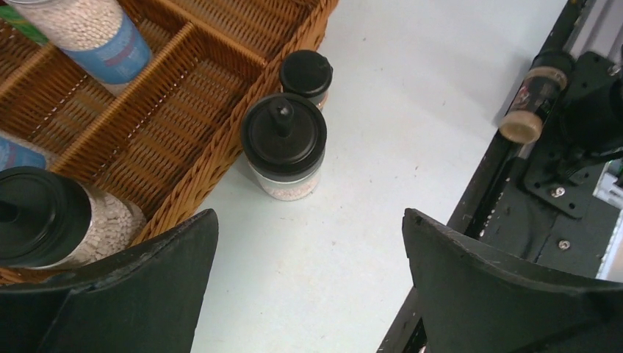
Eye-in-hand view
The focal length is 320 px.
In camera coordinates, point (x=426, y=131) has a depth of 348 mm.
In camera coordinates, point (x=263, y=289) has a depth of 301 mm.
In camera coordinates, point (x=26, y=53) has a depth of 340 mm.
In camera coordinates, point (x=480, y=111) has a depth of 357 mm.
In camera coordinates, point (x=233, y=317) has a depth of 294 mm.
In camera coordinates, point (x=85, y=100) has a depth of 330 mm.
